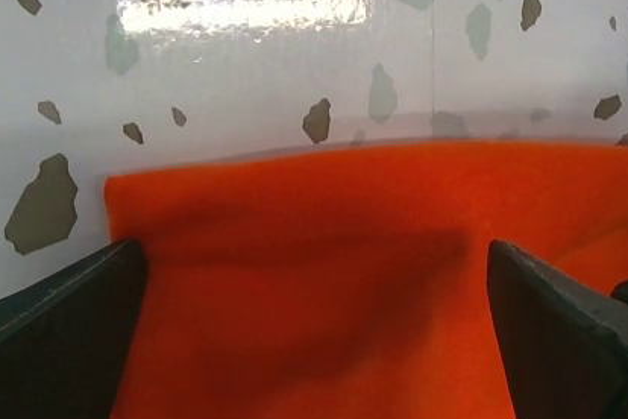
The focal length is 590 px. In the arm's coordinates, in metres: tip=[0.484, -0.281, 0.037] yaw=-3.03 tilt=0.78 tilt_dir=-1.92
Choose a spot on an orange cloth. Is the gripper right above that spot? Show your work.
Orange cloth: pixel (313, 369)
Going straight down, the gripper lands at: (301, 244)
Offset right in the image ≈ 0.004 m
Offset up in the image ≈ -0.037 m
Image right, in the arm's axes = (cos(yaw), sin(yaw)) = (cos(-3.03), sin(-3.03)) = (-0.994, -0.111)
Image up, in the arm's axes = (-sin(yaw), cos(yaw)) = (0.111, -0.994)
Move = offset right · image right + offset up · image up = 0.004 · (-0.994, -0.111) + (-0.037) · (0.111, -0.994) = (-0.008, 0.036) m
Goal = tip + move = (0.484, -0.281) + (-0.008, 0.036) = (0.476, -0.245) m
Distance to move = √((-0.008)² + 0.036²) = 0.037 m
Lined up (within 0.02 m)? 0.037 ≥ 0.02, so no
